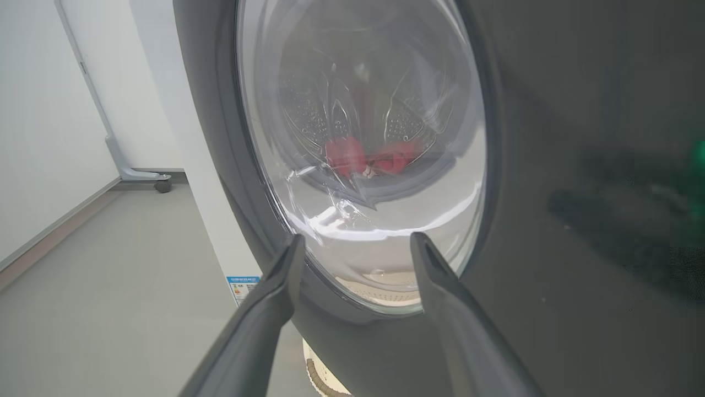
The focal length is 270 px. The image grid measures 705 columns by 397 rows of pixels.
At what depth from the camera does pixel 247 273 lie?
499 mm

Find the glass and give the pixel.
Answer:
[369, 157]
